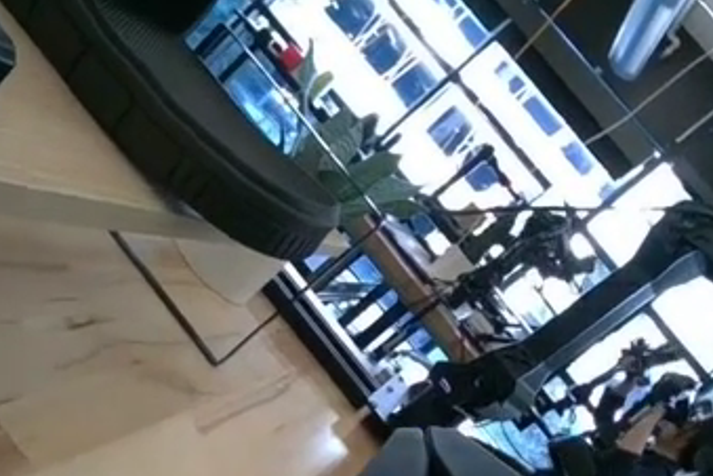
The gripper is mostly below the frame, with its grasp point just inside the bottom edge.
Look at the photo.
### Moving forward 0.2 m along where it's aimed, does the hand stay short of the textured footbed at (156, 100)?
No.

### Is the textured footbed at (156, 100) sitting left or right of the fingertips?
Left.

